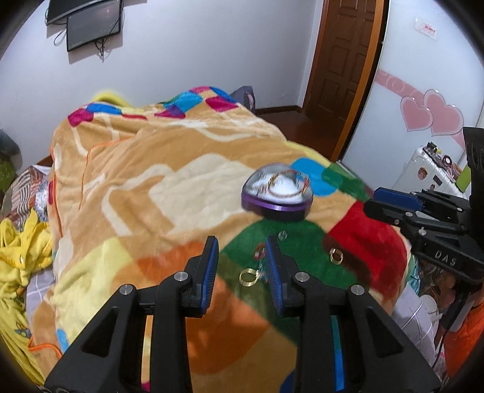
<question>How much is the width of the purple heart-shaped jewelry box?</question>
<answer>0.098 m.</answer>
<question>Camera-to-red trinket range?</question>
<answer>0.218 m.</answer>
<question>Which object has the greater depth, the purple heart-shaped jewelry box or the wooden door?</question>
<answer>The wooden door.</answer>
<question>Depth of the colourful patchwork blanket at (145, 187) from the viewer?</question>
<answer>0.275 m.</answer>
